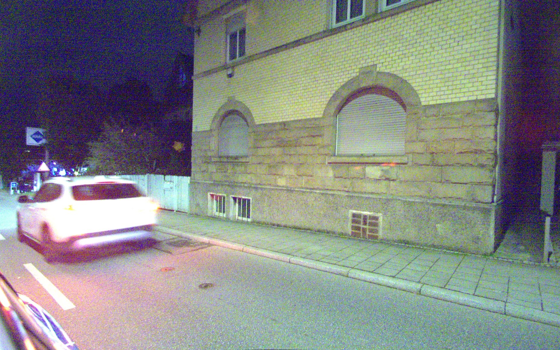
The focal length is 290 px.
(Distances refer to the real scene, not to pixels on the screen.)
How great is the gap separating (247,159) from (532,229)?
24.1 ft

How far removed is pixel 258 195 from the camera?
853 cm

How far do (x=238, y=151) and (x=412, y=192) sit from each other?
5555 mm

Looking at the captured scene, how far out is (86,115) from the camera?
3089 centimetres

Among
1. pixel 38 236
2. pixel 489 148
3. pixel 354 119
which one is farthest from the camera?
pixel 354 119

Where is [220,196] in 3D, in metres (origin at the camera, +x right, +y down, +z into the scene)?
(-1.93, 0.77, 10.18)

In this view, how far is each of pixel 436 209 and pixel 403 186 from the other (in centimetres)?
72

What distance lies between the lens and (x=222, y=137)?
397 inches

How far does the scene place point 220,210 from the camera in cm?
1034

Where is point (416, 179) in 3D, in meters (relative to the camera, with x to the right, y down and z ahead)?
(2.77, 0.11, 5.73)

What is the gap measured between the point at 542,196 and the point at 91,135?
33.3 meters

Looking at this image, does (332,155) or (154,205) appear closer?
(154,205)

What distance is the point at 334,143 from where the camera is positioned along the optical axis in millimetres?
7042

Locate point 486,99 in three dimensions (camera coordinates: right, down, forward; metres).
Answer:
(3.63, -1.25, 5.00)

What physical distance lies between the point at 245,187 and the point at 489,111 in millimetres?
6198

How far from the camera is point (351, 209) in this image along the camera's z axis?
6600 mm

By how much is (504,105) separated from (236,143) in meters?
6.97

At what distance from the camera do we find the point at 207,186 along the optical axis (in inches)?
398

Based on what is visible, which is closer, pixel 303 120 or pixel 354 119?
pixel 354 119

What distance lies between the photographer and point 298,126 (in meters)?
7.65

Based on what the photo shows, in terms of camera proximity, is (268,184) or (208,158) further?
(208,158)

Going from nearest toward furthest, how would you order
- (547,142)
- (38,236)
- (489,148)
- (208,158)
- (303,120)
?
1. (489,148)
2. (38,236)
3. (303,120)
4. (208,158)
5. (547,142)

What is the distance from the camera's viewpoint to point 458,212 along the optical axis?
5234mm
